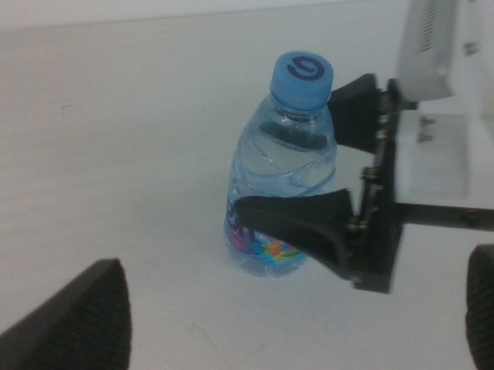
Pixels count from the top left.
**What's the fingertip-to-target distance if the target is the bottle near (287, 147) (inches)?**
7.1 in.

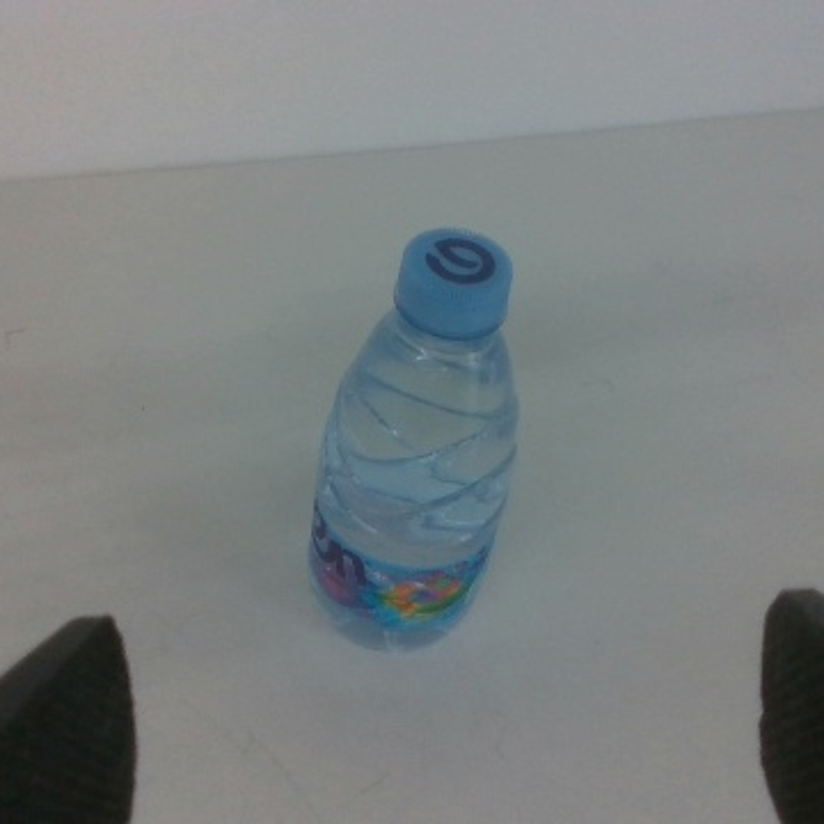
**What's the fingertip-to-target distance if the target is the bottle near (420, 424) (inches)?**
7.1 in.

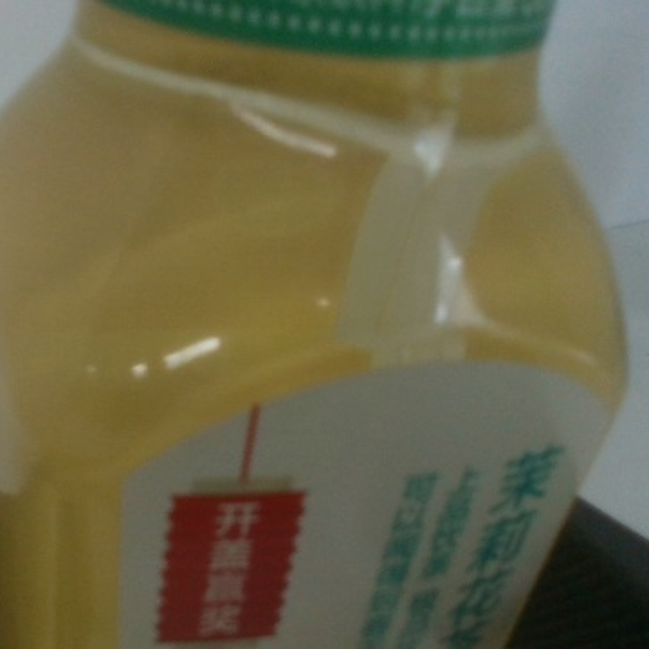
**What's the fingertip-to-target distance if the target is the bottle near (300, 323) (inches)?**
7.9 in.

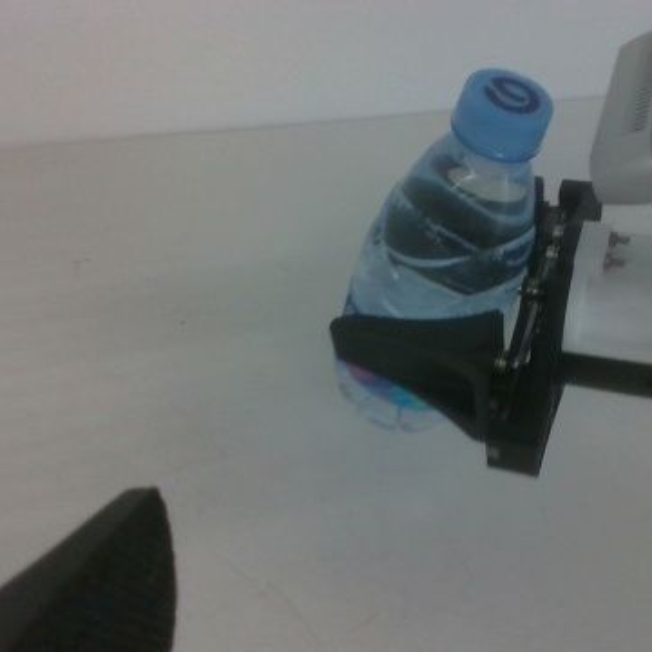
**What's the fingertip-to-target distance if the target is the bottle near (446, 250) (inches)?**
7.2 in.

